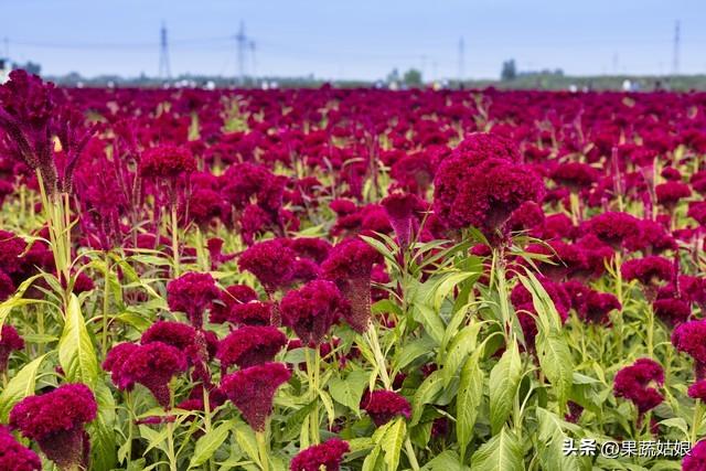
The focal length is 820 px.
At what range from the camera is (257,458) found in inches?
95.6

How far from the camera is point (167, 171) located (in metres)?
3.30

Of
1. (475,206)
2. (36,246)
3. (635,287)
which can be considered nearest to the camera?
(475,206)

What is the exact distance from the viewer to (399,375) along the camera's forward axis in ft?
9.92

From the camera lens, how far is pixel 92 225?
155 inches

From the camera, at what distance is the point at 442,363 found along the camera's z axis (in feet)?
8.84

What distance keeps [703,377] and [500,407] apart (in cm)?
104

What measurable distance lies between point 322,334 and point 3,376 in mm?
1236

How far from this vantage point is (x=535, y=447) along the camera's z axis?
2680 millimetres

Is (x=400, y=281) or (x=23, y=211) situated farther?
(x=23, y=211)

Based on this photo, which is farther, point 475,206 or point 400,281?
point 400,281

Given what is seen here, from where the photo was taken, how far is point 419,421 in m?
2.79

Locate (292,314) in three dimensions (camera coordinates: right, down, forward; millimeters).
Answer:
(-174, 230, 2377)

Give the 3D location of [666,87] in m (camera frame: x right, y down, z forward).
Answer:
(19.89, -9.37, 52.12)

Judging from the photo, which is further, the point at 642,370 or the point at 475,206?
the point at 642,370

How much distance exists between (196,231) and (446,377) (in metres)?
2.58

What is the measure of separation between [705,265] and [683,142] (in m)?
4.01

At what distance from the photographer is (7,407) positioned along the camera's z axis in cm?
257

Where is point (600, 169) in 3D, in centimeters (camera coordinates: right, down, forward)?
(269, -72, 893)

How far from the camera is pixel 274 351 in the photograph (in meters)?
2.38

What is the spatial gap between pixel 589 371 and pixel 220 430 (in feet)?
7.43

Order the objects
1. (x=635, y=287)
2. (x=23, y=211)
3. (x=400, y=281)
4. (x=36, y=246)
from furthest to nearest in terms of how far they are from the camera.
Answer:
(x=23, y=211)
(x=635, y=287)
(x=36, y=246)
(x=400, y=281)

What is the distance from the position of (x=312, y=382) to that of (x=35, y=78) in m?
1.36
